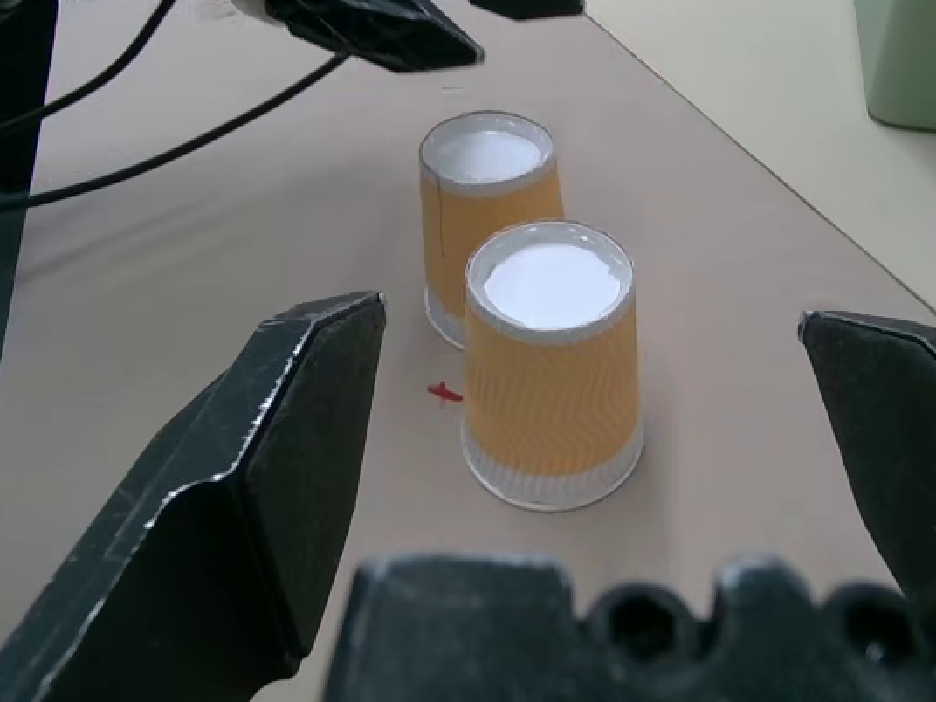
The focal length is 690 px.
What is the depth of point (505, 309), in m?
0.205
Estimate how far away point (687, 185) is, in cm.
39.3
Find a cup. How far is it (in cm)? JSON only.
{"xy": [550, 432], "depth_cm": 21.7}
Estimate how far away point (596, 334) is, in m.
0.201
